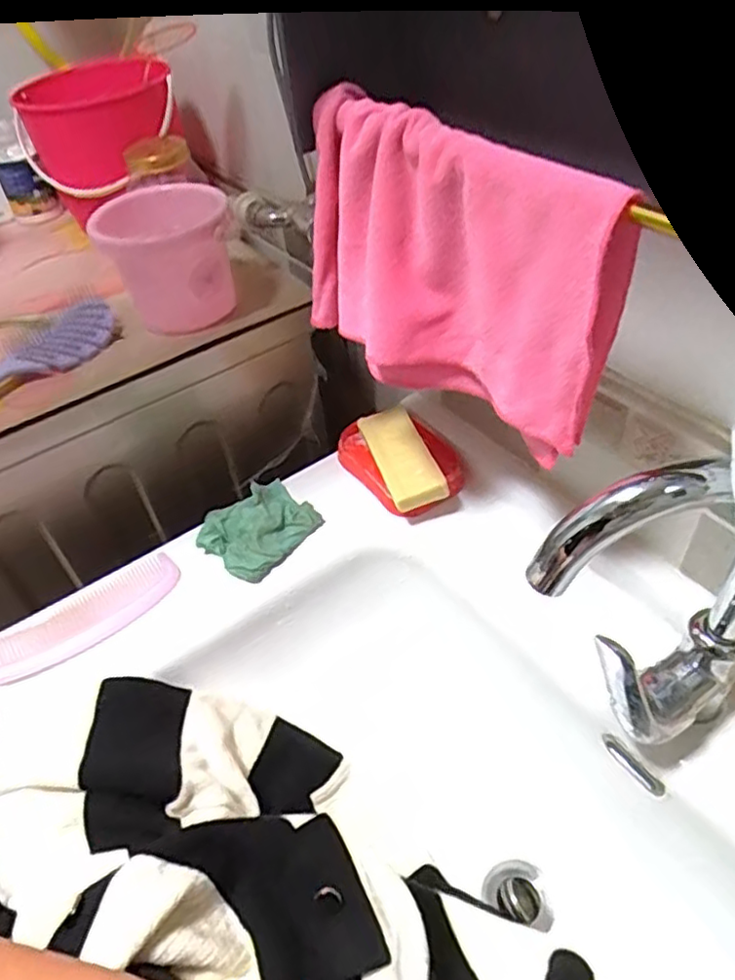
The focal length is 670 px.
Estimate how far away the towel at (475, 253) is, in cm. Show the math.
Endpoints: (315, 192), (624, 309)
Actual size ≈ 22.1 cm
Size in the image = √((624 − 315)² + (309 − 192)²) = 330 px
Depth = focal length × actual size ÷ size in the image = 670 × 22.1 ÷ 330 = 44.9 cm
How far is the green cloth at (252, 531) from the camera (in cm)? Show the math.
Endpoints: (230, 574), (307, 502)
Actual size ≈ 10.1 cm
Size in the image = √((307 − 230)² + (574 − 502)²) = 105 px
Depth = focal length × actual size ÷ size in the image = 670 × 10.1 ÷ 105 = 64.4 cm
